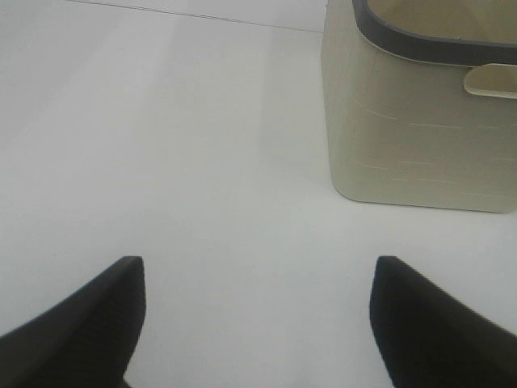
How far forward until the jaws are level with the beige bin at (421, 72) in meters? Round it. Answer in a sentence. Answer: Only counting the approach direction, the beige bin at (421, 72) is forward of the fingertip plane by 0.21 m.
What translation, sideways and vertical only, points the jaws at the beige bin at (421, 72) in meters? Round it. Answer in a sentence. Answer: In the wrist camera view, aligning the jaws with the beige bin at (421, 72) takes a move of 0.13 m right and 0.04 m up.
